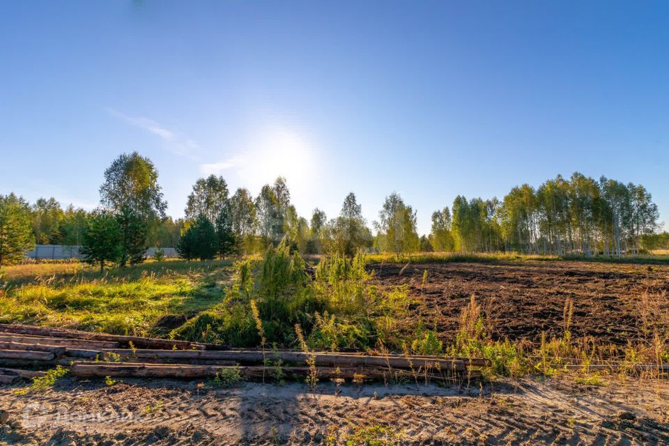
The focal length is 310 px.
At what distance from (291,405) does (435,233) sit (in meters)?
54.8

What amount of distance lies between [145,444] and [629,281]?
17797 mm

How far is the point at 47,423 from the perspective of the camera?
305 cm

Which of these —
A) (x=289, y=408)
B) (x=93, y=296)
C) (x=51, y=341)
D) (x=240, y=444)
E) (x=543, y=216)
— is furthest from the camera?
(x=543, y=216)

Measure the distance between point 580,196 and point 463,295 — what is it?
4251 centimetres

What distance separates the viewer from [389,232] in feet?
117

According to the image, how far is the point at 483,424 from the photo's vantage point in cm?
299

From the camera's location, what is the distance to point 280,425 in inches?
117

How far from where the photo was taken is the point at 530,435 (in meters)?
2.81

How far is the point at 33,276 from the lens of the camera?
15.9 metres

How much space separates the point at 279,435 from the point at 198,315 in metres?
4.85

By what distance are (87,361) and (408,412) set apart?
4.57 m

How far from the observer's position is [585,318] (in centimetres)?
739

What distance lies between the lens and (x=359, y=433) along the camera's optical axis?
9.18ft

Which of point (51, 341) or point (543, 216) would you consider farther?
point (543, 216)

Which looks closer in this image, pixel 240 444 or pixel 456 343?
pixel 240 444

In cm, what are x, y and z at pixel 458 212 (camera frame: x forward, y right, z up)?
(4656, 1865, 152)

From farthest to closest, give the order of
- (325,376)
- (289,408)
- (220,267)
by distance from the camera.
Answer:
(220,267), (325,376), (289,408)

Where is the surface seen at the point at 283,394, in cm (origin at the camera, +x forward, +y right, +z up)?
(371, -61, -205)

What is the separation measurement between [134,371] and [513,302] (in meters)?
9.54

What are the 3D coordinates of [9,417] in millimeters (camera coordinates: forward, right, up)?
(3121, -3285, -1961)

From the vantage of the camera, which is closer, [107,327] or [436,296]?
[107,327]

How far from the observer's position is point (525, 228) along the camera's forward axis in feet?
156
